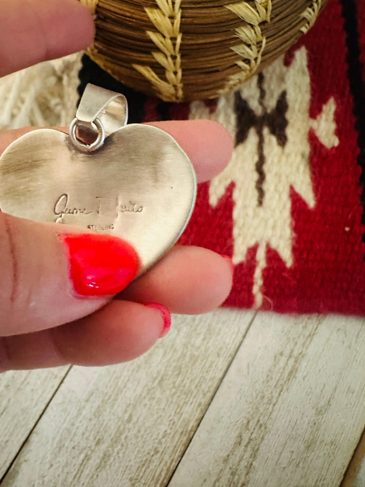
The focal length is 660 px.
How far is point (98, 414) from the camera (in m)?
0.164
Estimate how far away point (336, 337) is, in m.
0.170
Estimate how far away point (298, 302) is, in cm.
17.0
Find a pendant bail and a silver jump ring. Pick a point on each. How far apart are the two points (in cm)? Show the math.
Pendant bail: at (99, 116), depth ≈ 14.0 cm
Silver jump ring: at (85, 145), depth ≈ 13.7 cm
Gap in the image plane ≈ 0.7 cm
Depth gap = 14.0 - 13.7 = 0.3 cm
Total distance = √(gap in the image plane² + depth gap²) = √(0.7² + 0.3²) = 0.8 cm
